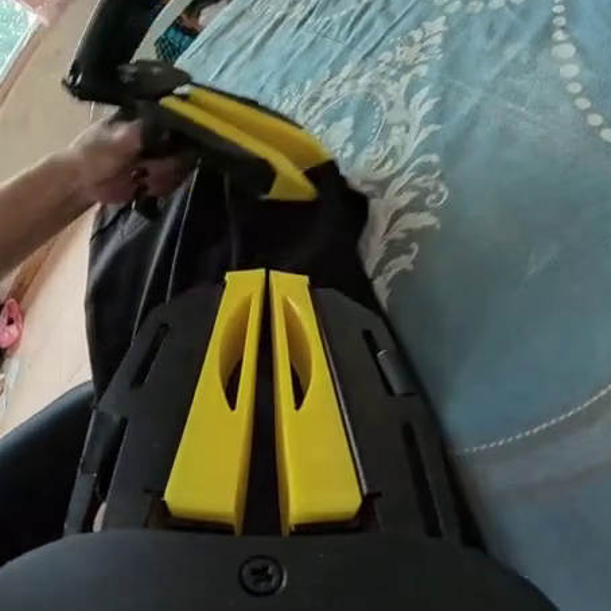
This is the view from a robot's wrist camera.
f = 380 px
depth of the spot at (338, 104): 29.4 cm
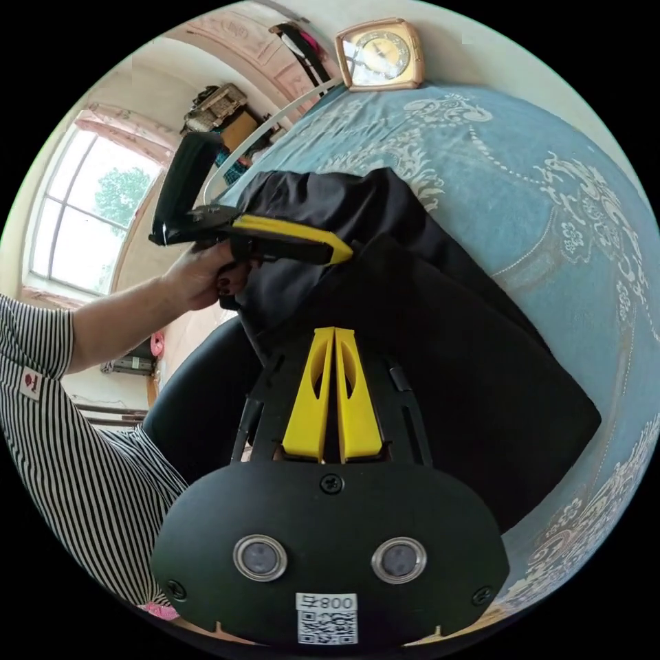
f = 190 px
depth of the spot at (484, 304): 12.8 cm
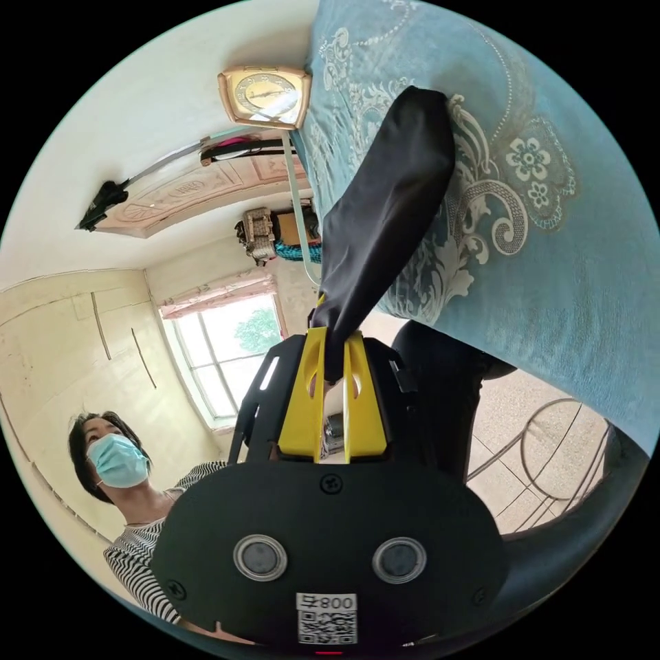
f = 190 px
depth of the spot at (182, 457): 212.1 cm
